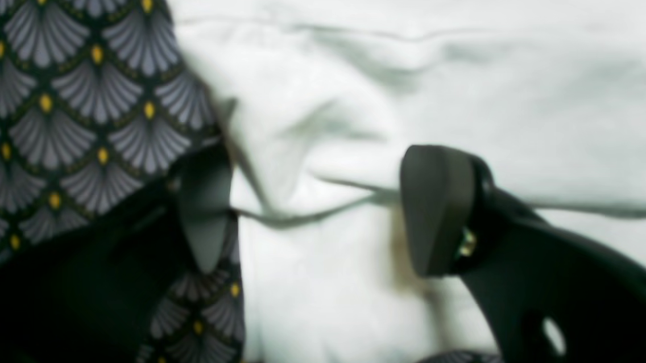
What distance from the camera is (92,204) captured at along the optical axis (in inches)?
5.19

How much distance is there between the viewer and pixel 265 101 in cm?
10.3

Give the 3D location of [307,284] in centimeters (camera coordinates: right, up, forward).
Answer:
(-0.7, -4.6, 13.7)

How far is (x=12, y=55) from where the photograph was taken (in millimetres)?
119

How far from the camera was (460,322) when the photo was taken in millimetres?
137

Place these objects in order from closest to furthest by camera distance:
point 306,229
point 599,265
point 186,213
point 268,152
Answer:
point 599,265, point 186,213, point 268,152, point 306,229

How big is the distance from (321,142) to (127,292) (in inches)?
2.89

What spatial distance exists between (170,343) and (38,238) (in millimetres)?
75

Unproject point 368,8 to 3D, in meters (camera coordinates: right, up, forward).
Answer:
(0.017, 0.064, 0.114)

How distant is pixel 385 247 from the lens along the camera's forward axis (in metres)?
0.131

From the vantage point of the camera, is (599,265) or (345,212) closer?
(599,265)

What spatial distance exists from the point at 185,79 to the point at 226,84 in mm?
35

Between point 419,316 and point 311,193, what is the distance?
0.256 ft

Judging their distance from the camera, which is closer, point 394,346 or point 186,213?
point 186,213

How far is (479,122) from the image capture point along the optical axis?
118 mm

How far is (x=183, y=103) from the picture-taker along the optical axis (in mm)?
127

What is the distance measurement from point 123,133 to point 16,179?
0.051 meters

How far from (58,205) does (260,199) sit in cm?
9.4

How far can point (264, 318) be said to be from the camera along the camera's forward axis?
13.4 centimetres

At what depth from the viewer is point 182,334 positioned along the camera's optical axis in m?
0.143

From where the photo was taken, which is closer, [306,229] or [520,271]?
[520,271]

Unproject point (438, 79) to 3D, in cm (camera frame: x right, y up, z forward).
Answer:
(4.2, 3.7, 11.3)

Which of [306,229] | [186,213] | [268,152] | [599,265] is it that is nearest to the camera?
[599,265]
